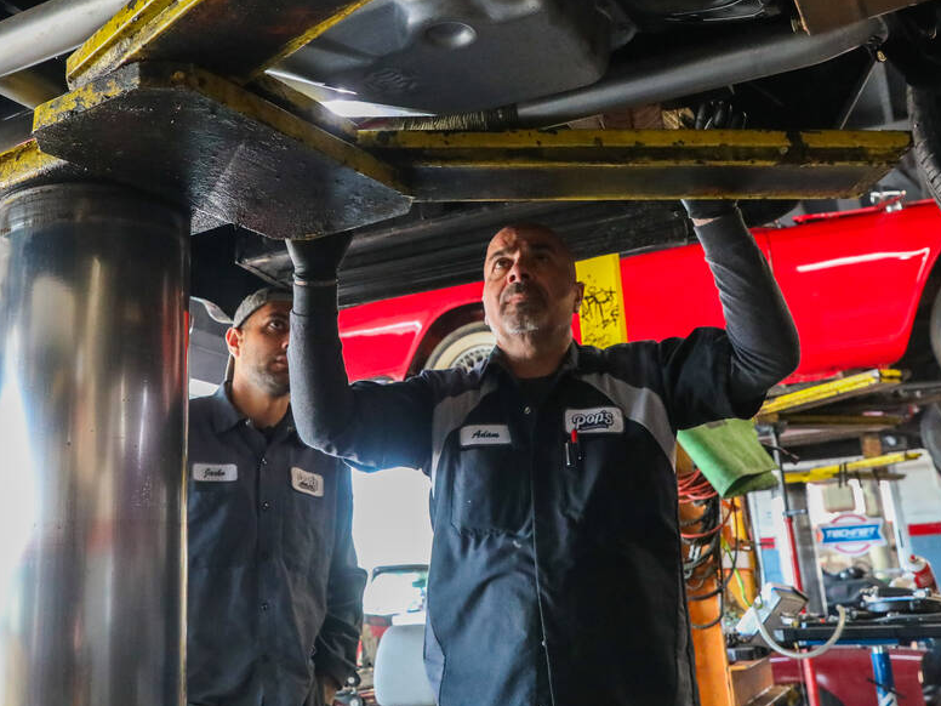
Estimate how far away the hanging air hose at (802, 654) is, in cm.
297.5
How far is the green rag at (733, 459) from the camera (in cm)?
221.7
